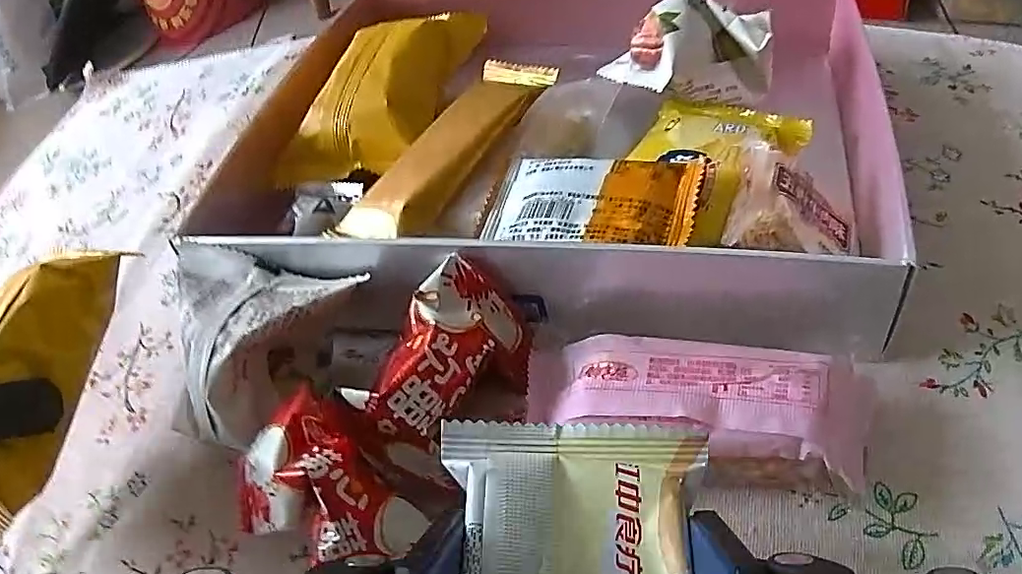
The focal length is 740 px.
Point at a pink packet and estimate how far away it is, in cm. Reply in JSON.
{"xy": [783, 416], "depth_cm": 18.6}
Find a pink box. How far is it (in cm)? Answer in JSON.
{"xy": [575, 21], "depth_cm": 34.1}
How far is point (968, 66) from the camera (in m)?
0.318
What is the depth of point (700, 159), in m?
0.249
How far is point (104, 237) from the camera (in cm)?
33.3
